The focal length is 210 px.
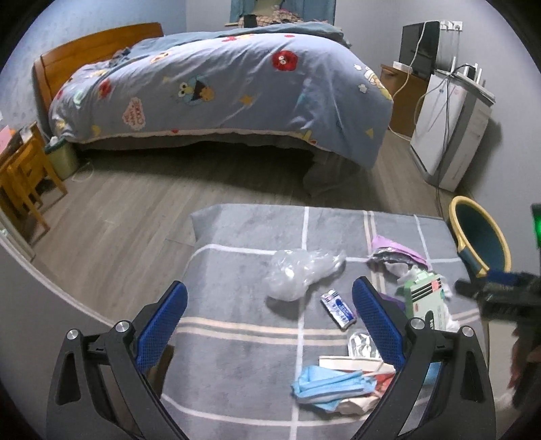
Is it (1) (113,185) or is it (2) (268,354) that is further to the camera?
(1) (113,185)

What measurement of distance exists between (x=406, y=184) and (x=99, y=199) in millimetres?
1440

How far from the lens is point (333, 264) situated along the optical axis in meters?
0.294

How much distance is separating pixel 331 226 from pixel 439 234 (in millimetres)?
260

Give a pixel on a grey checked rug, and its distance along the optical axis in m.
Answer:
(243,342), 0.227 m

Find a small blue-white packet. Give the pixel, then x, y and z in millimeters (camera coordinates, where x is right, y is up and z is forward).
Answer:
(338, 308), at (90, -113, 252)

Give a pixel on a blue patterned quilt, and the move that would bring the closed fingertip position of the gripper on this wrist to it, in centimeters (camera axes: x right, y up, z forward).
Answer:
(220, 88), offset (-16.4, 47.5, 43.1)

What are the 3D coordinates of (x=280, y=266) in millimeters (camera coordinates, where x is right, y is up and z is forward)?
(12, -51, 248)

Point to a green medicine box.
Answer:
[427,298]

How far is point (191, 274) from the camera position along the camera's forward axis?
0.959 feet

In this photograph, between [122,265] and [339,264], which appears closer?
[339,264]

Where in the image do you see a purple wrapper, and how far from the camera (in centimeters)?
(399, 248), 28.3 centimeters

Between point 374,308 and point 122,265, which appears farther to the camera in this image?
point 122,265

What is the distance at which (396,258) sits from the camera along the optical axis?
28.0cm

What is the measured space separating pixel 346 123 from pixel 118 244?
2.707ft

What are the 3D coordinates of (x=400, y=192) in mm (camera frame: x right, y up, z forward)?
(577, 136, 787)

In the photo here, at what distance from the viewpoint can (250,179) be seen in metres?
0.789

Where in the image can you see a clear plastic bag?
(299, 270)

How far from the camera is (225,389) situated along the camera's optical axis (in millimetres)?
184

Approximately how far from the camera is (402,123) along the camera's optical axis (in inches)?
47.05

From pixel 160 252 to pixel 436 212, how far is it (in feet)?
3.620

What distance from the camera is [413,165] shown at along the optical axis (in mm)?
963

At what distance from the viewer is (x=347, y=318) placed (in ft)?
0.795
